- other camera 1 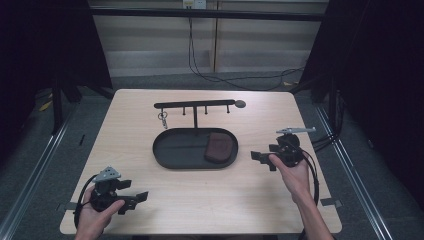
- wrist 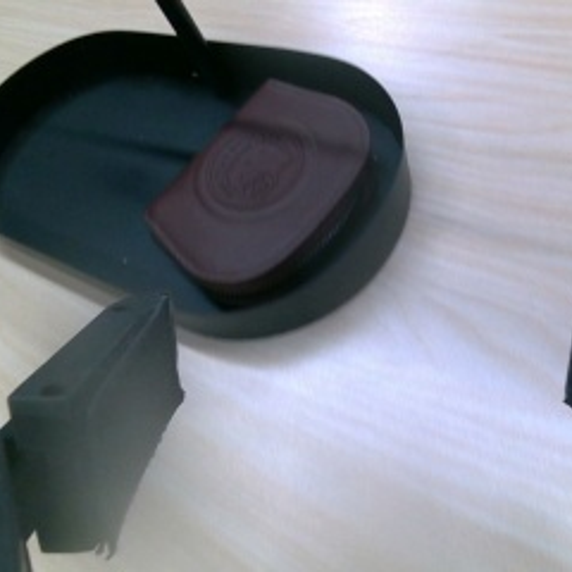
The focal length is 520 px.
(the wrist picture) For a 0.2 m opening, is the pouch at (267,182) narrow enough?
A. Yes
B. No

A

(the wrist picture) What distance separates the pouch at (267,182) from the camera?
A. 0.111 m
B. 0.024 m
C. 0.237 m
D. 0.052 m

C

